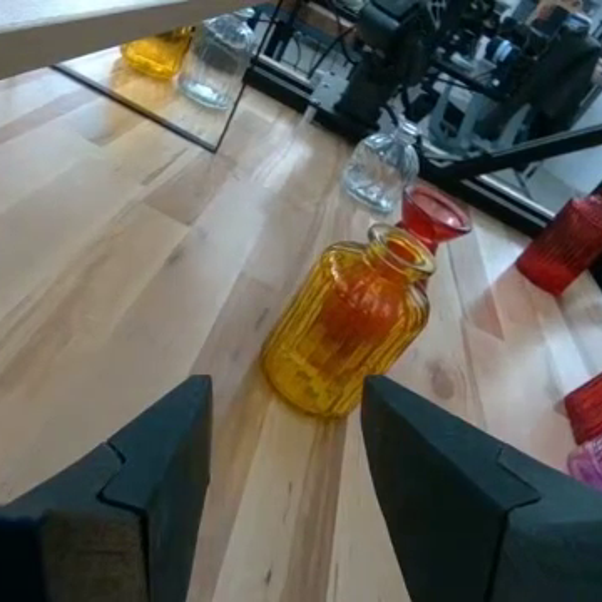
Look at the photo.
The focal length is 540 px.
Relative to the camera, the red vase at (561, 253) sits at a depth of 55.9 cm.
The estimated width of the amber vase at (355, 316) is 5.7 cm.
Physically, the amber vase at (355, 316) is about 10.2 cm in length.
